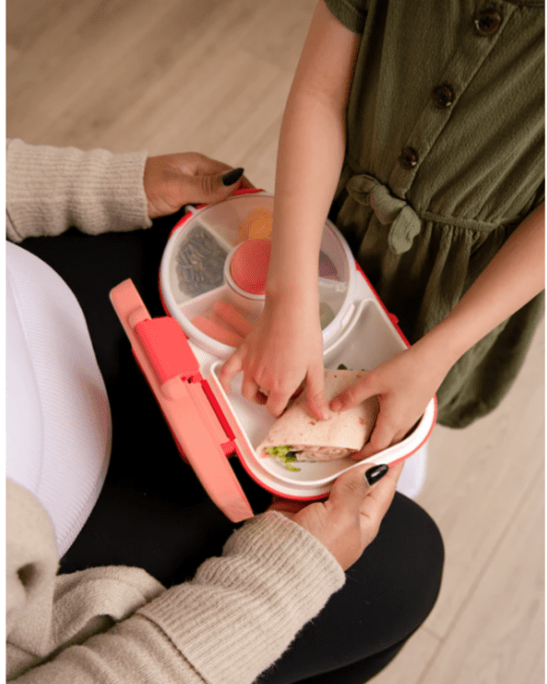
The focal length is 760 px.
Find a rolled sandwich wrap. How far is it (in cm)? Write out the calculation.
Position in the image: (322, 431)
Edge pixels: (259, 456), (377, 399)
Apparent size = √((377 - 259)² + (456 - 399)²) = 131 px
True size ≈ 10.3 cm
Distance from the camera = focal length × true size / apparent size = 760 × 10.3 / 131 = 59.8 cm
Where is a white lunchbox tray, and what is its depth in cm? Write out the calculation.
Position in the image: (204, 355)
Edge pixels: (165, 250), (336, 476)
Apparent size = √((336 - 165)² + (476 - 250)²) = 283 px
True size ≈ 22.5 cm
Distance from the camera = focal length × true size / apparent size = 760 × 22.5 / 283 = 60.4 cm
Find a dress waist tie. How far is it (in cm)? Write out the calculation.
Position in the image: (386, 210)
Edge pixels: (355, 176), (413, 239)
Apparent size = √((413 - 355)² + (239 - 176)²) = 86 px
True size ≈ 7.0 cm
Distance from the camera = focal length × true size / apparent size = 760 × 7.0 / 86 = 61.9 cm
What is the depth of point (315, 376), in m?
0.600
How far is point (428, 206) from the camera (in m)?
0.613
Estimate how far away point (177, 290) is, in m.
0.665
